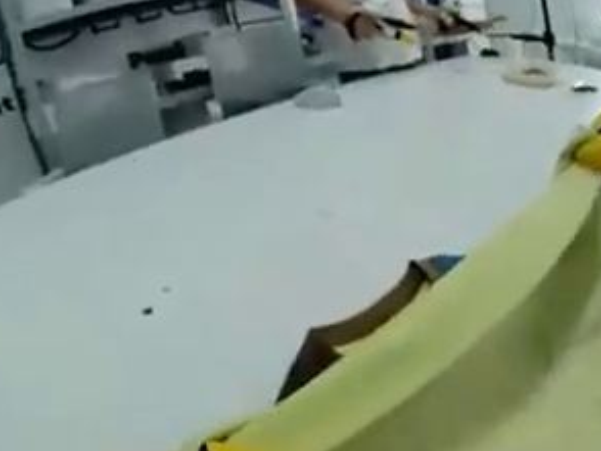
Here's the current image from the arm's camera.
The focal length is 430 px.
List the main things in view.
white table, pale yellow-green material, brown object, a person's hands, grey panels, a beige ring-shaped item
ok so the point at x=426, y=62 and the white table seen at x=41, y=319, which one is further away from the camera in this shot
point at x=426, y=62
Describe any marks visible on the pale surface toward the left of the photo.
a couple of small dark specks
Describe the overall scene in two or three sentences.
A large white table fills much of a blurry, tilted view, with pale yellow-green material across the lower right. A brown object with a bit of blue shows just behind that material. At the far side, someone's hands and forearms are visible near some grey panels and shelving.
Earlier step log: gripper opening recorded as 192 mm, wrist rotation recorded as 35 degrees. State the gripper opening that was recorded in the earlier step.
192 mm
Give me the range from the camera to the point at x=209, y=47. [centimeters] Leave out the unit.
202.7
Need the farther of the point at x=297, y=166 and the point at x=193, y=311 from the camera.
point at x=297, y=166
